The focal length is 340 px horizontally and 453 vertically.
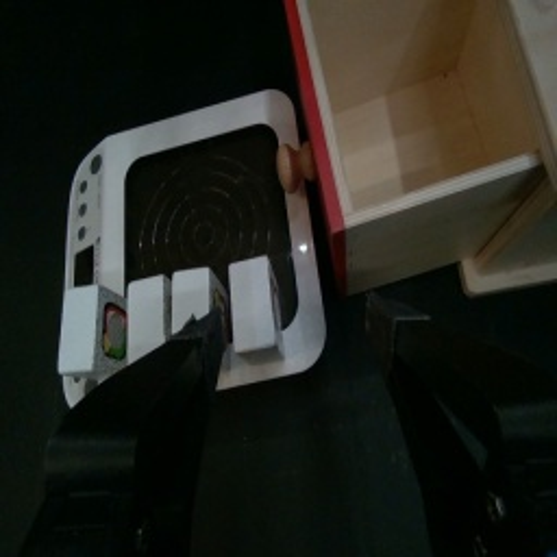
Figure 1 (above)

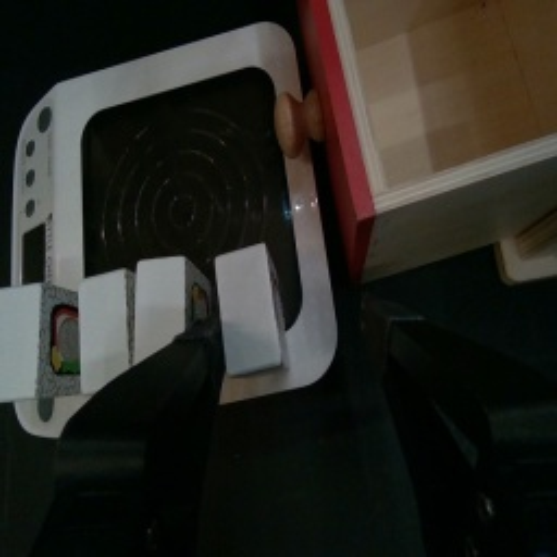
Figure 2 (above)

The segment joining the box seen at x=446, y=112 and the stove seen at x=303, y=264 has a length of 4.2 inches.
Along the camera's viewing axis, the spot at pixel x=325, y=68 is 4.9 inches out.
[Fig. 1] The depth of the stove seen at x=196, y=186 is 9.5 inches.
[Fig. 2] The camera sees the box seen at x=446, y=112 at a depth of 7.6 inches.
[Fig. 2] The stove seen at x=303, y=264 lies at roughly 6.9 inches from the camera.
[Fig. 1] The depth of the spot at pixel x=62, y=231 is 10.7 inches.
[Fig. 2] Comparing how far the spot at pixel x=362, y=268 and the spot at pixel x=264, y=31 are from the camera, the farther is the spot at pixel x=264, y=31.
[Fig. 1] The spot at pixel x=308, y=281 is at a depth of 8.5 inches.
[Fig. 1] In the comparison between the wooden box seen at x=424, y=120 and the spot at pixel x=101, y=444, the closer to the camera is the spot at pixel x=101, y=444.
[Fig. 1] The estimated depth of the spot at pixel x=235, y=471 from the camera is 8.4 inches.
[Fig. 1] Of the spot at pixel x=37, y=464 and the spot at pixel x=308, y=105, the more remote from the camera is the spot at pixel x=37, y=464.
